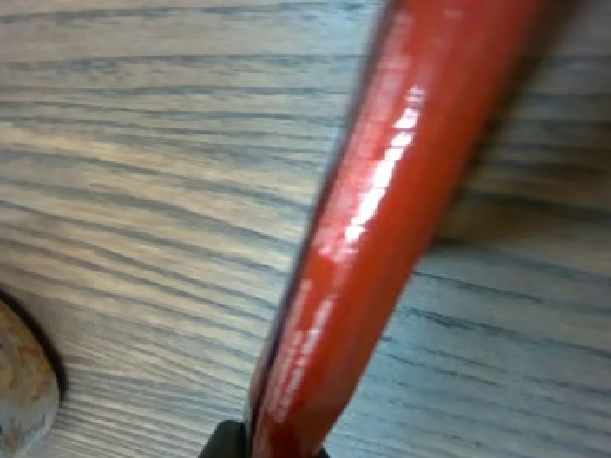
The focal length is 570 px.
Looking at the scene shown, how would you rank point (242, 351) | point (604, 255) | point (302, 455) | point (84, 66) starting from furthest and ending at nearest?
point (242, 351), point (84, 66), point (604, 255), point (302, 455)

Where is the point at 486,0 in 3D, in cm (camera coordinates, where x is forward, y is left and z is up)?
(8.4, -2.6, 3.3)

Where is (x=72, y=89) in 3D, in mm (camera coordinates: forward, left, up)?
(123, 52, 31)

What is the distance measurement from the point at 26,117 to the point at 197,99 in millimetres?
48

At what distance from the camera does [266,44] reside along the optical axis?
0.102m

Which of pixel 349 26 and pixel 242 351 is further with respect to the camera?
pixel 242 351

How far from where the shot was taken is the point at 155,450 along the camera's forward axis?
17.4cm

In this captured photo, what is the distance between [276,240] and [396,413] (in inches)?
1.95

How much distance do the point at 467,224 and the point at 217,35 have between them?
0.058m

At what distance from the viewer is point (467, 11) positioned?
0.085 meters

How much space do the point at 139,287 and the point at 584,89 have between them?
0.353 ft

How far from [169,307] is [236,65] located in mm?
67

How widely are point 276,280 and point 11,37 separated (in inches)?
3.15

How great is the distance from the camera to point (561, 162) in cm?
9.3

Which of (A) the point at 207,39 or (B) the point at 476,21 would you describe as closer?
(B) the point at 476,21

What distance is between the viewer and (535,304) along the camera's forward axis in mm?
106

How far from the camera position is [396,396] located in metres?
0.128

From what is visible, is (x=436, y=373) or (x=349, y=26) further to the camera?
(x=436, y=373)

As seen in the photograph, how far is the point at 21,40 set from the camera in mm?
122

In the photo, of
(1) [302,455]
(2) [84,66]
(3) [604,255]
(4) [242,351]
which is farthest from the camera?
(4) [242,351]

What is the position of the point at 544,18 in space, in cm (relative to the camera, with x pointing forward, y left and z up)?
(8.6, -3.5, 3.1)

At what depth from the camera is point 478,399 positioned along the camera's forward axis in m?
0.120

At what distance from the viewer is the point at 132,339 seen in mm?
153
